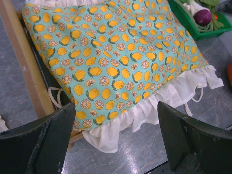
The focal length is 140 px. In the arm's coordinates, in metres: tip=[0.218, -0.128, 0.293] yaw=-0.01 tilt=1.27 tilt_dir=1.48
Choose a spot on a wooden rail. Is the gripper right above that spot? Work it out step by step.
Wooden rail: pixel (25, 61)
Spot straight below the gripper: (97, 126)
Offset right in the picture ≈ -0.108 m
Offset up in the picture ≈ 0.058 m
Picture right, in the arm's axes = (cos(yaw), sin(yaw)) = (cos(-0.01), sin(-0.01)) = (1.000, -0.010)
Picture up, in the arm's axes = (-sin(yaw), cos(yaw)) = (0.010, 1.000)
Move = offset right · picture right + offset up · picture up = -0.108 · (1.000, -0.010) + 0.058 · (0.010, 1.000) = (-0.107, 0.059) m
Goal = tip + move = (0.218, -0.128) + (-0.107, 0.059) = (0.111, -0.069) m
Distance to move = √((-0.107)² + 0.059²) = 0.122 m
Lined up (within 0.02 m)? 0.122 ≥ 0.02, so no
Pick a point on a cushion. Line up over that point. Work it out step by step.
Cushion: pixel (116, 61)
Spot straight below the gripper: (97, 126)
Offset right in the picture ≈ 0.028 m
Offset up in the picture ≈ 0.131 m
Picture right, in the arm's axes = (cos(yaw), sin(yaw)) = (cos(-0.01), sin(-0.01)) = (1.000, -0.010)
Picture up, in the arm's axes = (-sin(yaw), cos(yaw)) = (0.010, 1.000)
Move = offset right · picture right + offset up · picture up = 0.028 · (1.000, -0.010) + 0.131 · (0.010, 1.000) = (0.029, 0.131) m
Goal = tip + move = (0.218, -0.128) + (0.029, 0.131) = (0.247, 0.003) m
Distance to move = √(0.029² + 0.131²) = 0.134 m
Lined up before moving (within 0.02 m)? 0.134 ≥ 0.02, so no
